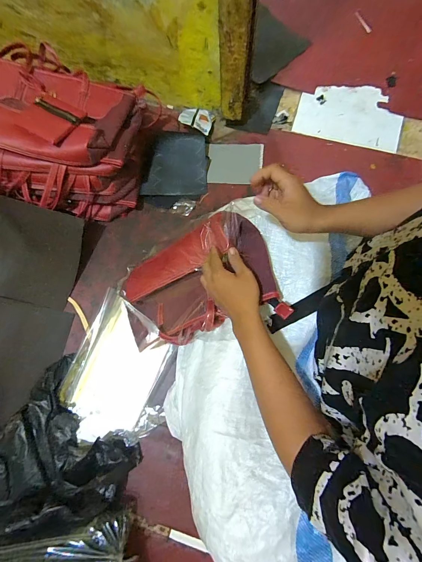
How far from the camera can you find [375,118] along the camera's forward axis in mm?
852

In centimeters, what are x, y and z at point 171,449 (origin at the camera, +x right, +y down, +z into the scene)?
(-9.5, 40.5, 66.4)

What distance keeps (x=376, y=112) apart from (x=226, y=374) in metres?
0.913

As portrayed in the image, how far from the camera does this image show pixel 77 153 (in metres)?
0.617

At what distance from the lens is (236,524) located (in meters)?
0.414

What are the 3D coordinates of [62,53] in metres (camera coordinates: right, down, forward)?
(-0.437, -0.670, 0.816)

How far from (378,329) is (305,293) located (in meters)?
0.238

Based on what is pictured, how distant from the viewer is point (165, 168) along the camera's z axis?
0.798 metres

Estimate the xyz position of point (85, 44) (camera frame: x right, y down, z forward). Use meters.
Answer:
(-0.348, -0.655, 0.766)

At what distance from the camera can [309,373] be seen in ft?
1.576

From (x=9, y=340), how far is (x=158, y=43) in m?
0.865

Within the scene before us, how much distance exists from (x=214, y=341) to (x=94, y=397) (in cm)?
36.9

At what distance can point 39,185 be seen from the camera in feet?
2.306

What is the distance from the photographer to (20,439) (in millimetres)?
623

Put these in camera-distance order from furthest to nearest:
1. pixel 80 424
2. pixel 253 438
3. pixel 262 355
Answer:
1. pixel 80 424
2. pixel 253 438
3. pixel 262 355

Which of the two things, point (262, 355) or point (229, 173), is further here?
point (229, 173)

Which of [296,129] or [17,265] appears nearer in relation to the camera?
[17,265]

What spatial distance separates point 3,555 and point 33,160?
81.2 cm

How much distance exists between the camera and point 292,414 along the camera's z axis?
360 millimetres

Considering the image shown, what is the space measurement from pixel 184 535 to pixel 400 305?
0.698 metres

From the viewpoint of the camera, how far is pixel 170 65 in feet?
2.432

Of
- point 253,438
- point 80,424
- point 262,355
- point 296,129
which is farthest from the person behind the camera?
point 296,129

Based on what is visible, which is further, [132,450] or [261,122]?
[261,122]
